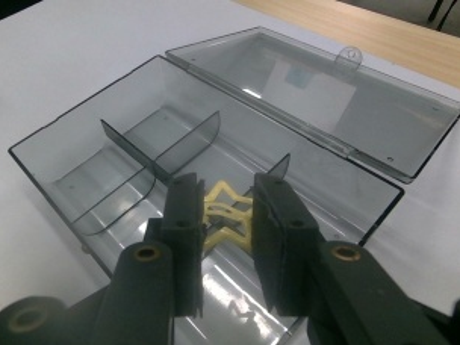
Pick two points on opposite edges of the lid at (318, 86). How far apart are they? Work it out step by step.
Actual span ≈ 20.3 cm
Opposite edges: (223, 37), (437, 147)
Span in the image = √((437 − 223)² + (147 − 37)²) = 241 px
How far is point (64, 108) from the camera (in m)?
0.285
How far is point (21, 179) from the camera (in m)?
0.242
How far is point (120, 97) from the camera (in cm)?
23.4
